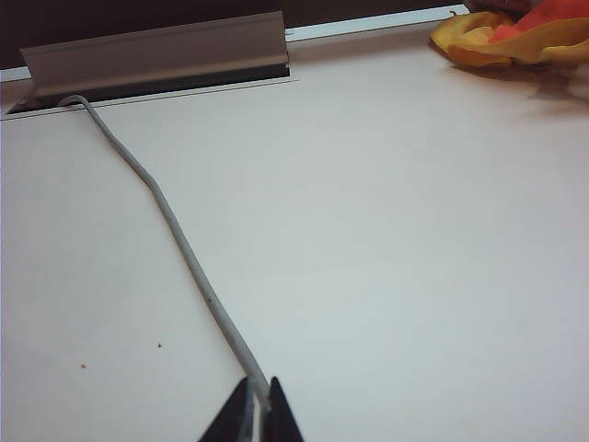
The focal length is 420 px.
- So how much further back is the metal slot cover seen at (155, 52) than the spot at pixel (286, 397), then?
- 396 millimeters.
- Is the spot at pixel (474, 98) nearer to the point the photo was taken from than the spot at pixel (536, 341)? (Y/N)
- N.
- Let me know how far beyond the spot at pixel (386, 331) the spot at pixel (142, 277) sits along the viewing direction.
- 57 millimeters.
